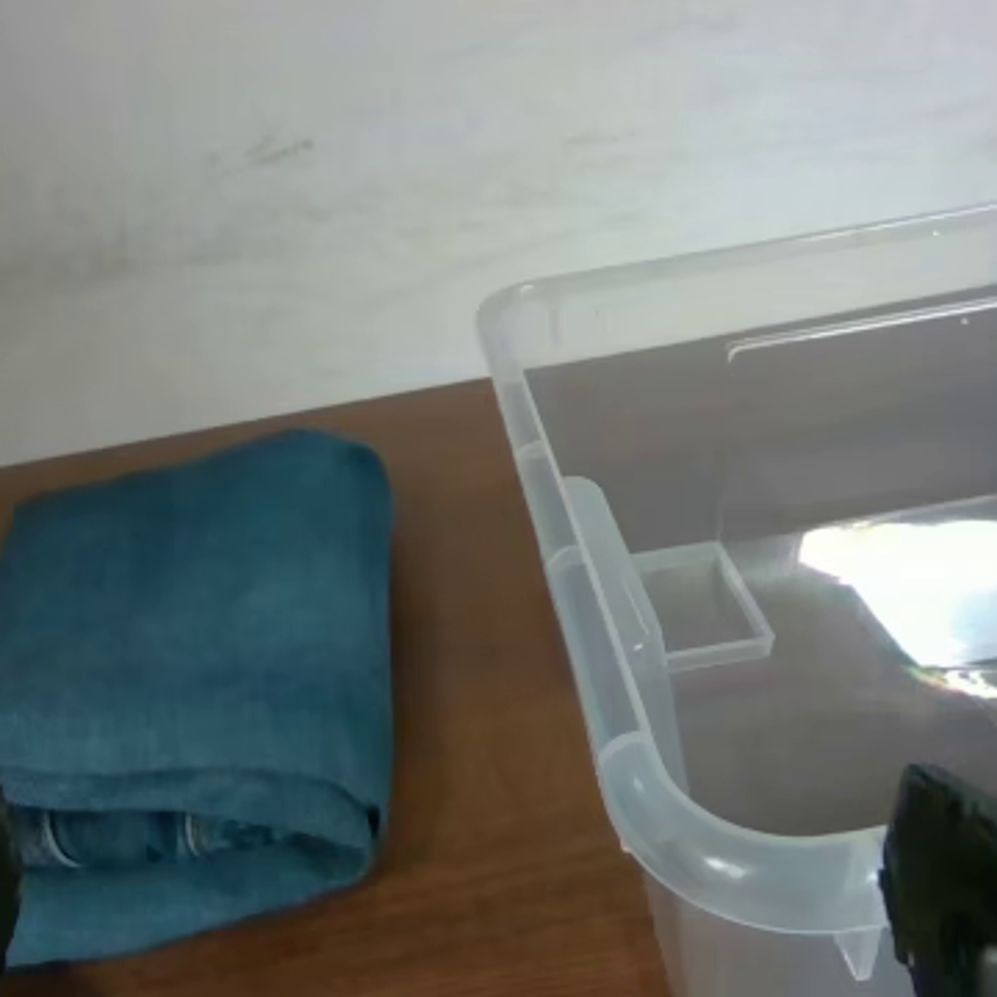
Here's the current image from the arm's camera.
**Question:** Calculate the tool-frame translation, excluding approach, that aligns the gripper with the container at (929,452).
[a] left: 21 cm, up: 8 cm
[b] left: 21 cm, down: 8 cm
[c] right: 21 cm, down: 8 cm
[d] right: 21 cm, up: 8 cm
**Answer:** [c] right: 21 cm, down: 8 cm

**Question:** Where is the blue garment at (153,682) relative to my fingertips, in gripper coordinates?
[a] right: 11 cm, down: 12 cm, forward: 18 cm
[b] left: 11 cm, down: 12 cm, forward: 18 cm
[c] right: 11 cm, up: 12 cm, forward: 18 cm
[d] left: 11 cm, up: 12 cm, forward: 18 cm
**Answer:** [b] left: 11 cm, down: 12 cm, forward: 18 cm

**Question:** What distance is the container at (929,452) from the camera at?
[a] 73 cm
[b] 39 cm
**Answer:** [b] 39 cm

